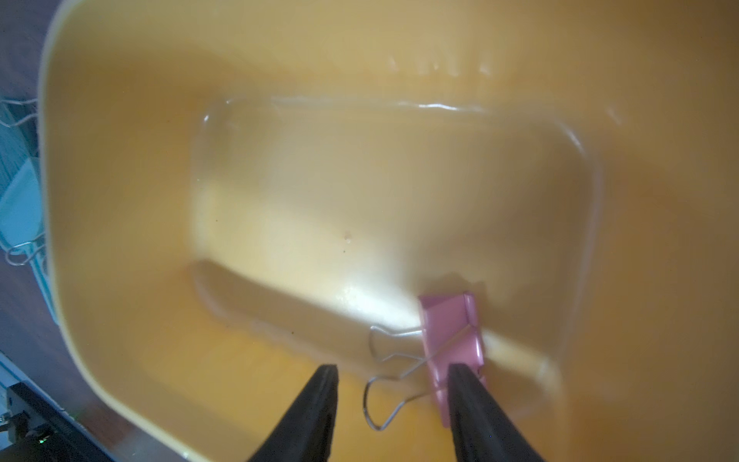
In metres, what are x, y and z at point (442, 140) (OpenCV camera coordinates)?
(0.031, -0.041, 0.125)

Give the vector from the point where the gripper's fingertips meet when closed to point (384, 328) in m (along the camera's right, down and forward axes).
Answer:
(0.003, -0.002, 0.046)

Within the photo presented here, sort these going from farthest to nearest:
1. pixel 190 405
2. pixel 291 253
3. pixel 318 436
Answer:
pixel 291 253
pixel 190 405
pixel 318 436

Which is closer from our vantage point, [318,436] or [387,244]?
[318,436]

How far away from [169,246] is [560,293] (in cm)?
21.8

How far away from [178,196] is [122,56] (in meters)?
0.071

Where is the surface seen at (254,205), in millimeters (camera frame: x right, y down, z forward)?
(-78, -16, 163)

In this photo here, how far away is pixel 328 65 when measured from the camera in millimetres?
120

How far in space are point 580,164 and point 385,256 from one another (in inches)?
3.71

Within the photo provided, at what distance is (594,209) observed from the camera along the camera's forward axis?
10.8 cm

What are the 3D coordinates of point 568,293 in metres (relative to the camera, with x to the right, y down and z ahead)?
(0.084, 0.025, 0.115)

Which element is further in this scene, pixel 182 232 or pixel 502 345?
pixel 182 232

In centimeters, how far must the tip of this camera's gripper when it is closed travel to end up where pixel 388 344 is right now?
4.7

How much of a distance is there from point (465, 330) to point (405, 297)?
0.032 metres

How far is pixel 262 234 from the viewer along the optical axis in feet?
0.534

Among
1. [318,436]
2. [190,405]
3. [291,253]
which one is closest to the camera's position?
[318,436]

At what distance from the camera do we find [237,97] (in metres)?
0.155

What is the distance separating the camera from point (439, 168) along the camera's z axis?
12.6 centimetres

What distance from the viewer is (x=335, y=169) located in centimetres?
14.3

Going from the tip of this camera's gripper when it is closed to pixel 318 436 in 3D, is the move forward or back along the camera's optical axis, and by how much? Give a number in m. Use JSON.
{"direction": "back", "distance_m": 0.022}

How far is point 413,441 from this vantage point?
0.118 metres

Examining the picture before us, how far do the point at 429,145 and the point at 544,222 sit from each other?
61mm

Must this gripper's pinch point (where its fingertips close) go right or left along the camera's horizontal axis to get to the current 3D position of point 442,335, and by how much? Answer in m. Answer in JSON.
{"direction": "right", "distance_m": 0.029}

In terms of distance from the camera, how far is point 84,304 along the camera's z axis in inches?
5.08

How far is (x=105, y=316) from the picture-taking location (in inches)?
5.27
